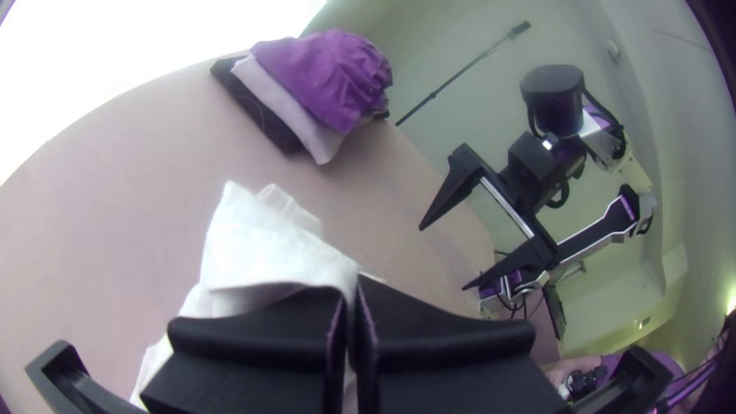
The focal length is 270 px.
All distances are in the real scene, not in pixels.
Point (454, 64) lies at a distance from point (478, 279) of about 1421 mm.
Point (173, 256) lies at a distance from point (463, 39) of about 1600 mm.
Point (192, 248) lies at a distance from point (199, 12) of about 430 mm.
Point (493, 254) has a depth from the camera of 652 mm.
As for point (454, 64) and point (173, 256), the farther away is point (454, 64).
